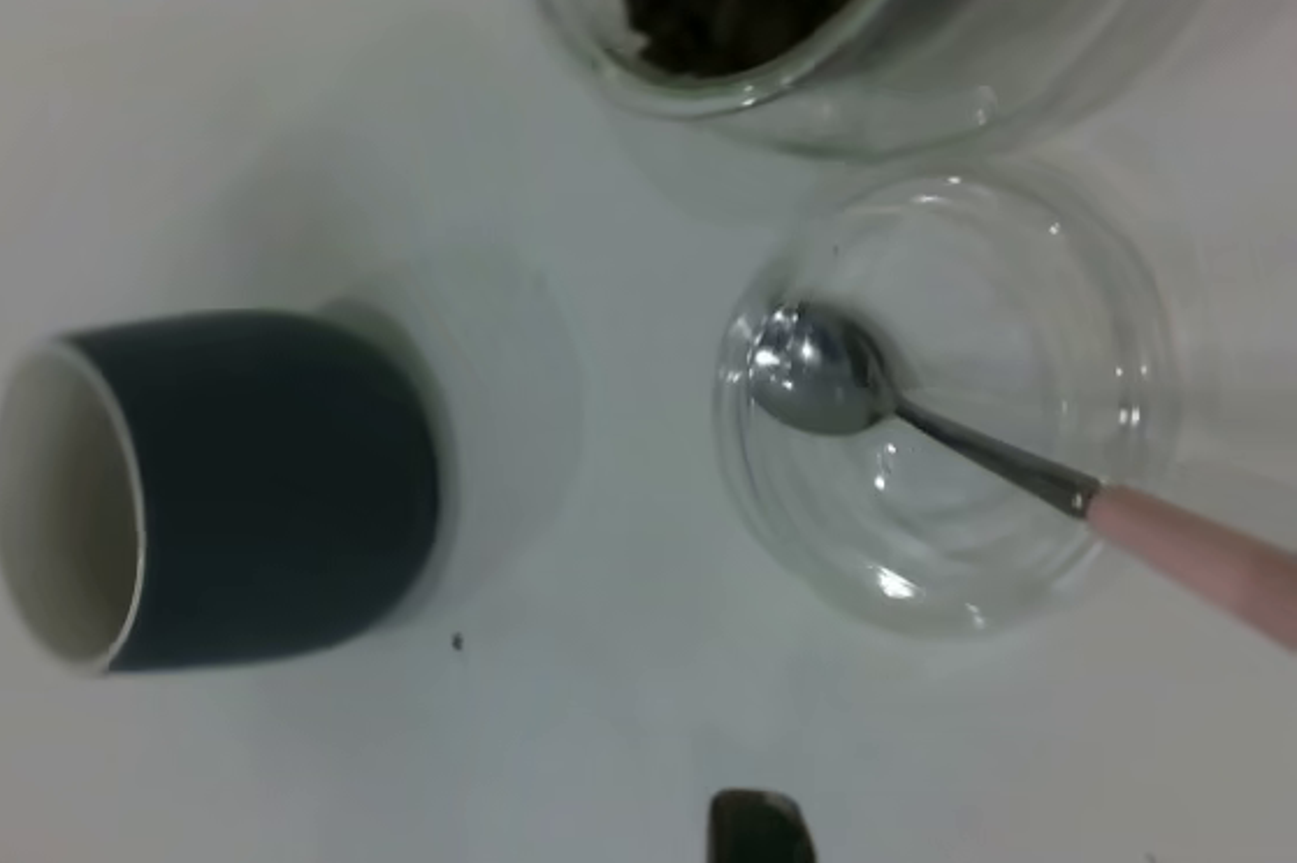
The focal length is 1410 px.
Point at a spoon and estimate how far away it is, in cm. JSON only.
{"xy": [820, 372], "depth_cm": 28.8}
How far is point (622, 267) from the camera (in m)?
0.322
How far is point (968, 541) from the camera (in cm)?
27.0
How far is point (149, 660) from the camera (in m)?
0.332
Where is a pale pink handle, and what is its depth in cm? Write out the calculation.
Pixel: (1233, 569)
Edges: (1189, 584), (1223, 526)
Span in pixels = √((1223 - 1189)² + (584 - 526)²) = 67 px
True span ≈ 1.0 cm
Depth = focal length · true span / span in pixels = 1410 · 1.0 / 67 = 21.0 cm
